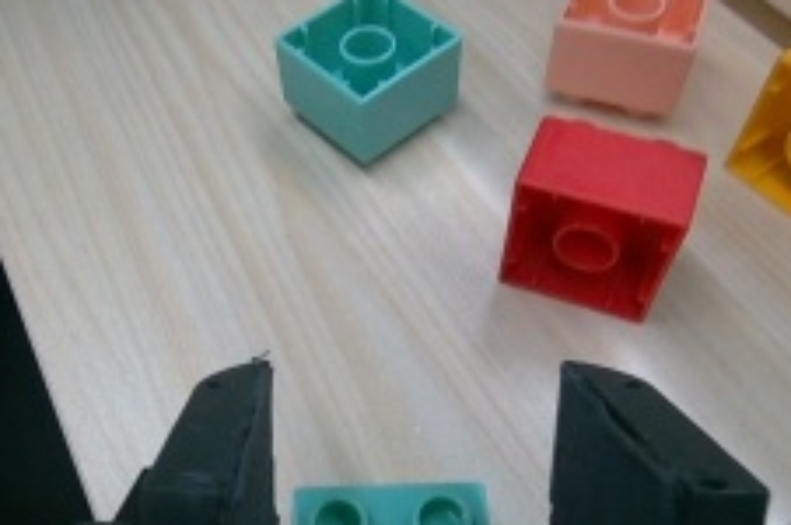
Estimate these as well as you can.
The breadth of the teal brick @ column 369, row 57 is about 4 cm.
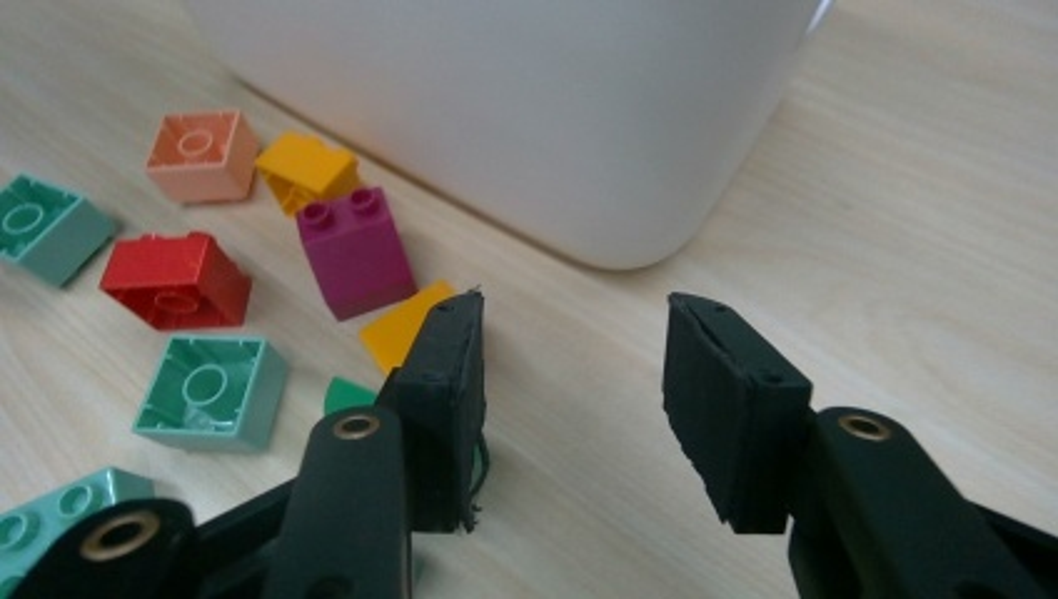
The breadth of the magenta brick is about 3 cm.
